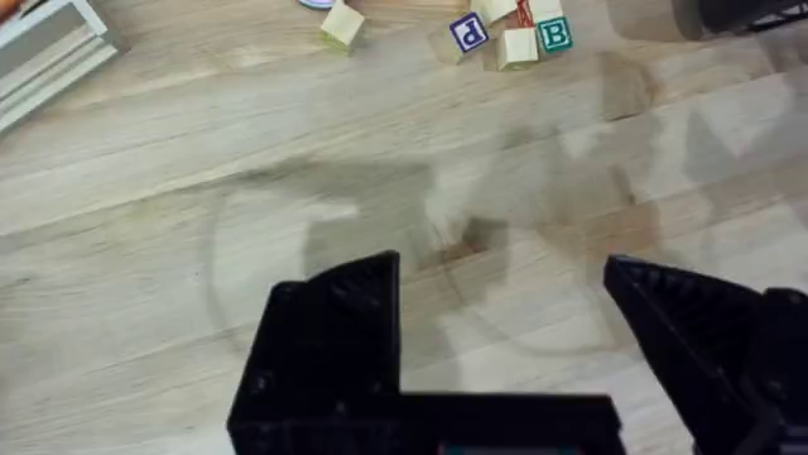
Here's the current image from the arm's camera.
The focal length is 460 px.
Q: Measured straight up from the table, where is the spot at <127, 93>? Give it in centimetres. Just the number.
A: 0
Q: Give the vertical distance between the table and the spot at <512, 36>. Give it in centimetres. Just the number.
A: 3
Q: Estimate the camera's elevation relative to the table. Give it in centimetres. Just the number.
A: 45
